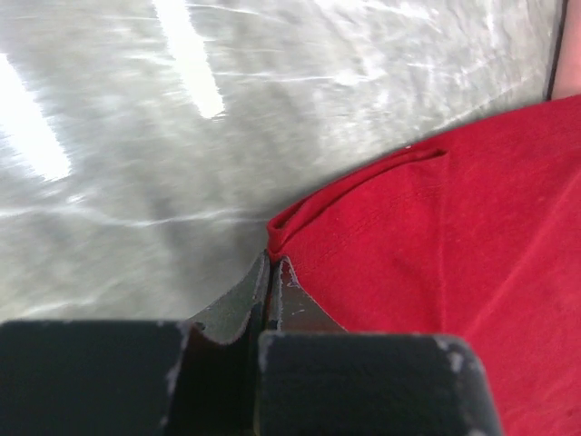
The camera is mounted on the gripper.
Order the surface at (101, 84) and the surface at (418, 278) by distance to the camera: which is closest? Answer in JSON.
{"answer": "surface at (101, 84)"}
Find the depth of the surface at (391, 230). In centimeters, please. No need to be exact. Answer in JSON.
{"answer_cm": 20}
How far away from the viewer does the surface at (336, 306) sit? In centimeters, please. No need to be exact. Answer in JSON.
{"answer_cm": 20}
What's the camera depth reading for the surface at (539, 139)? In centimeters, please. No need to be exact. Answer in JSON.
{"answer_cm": 22}
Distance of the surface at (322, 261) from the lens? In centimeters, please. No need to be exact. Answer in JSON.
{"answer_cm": 19}
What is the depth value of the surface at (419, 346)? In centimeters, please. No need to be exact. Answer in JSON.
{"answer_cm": 3}
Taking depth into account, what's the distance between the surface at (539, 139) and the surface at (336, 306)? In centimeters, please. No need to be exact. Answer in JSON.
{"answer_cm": 17}
